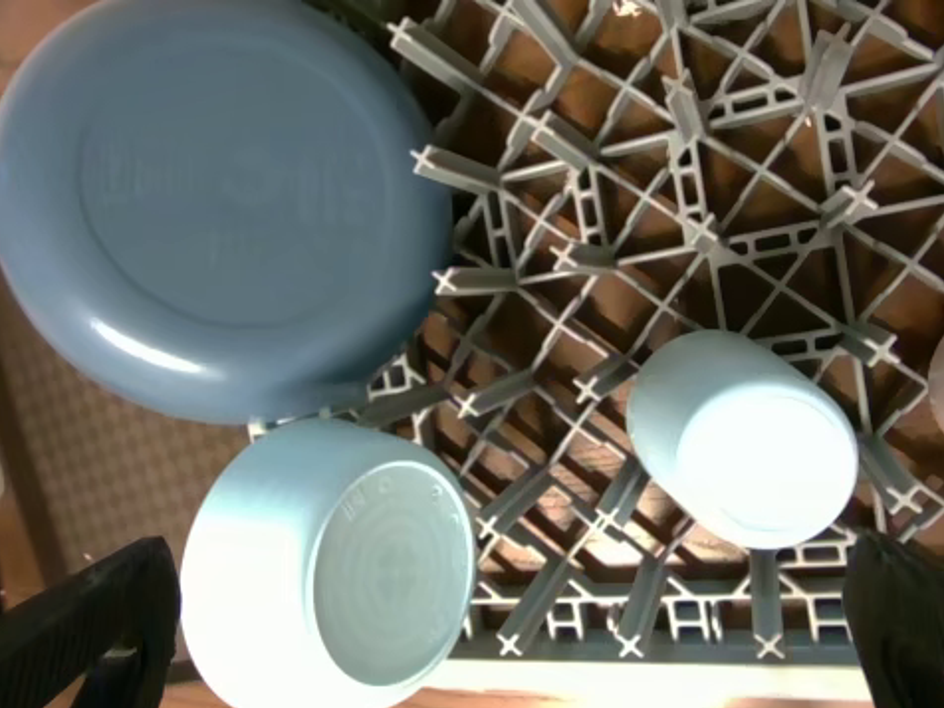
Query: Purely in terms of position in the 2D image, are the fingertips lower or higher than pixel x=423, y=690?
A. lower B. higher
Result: B
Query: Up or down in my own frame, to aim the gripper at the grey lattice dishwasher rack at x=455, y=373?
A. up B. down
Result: B
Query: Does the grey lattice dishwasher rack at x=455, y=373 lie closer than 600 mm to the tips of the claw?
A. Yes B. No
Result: A
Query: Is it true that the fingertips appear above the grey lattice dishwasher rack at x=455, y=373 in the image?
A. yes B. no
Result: B
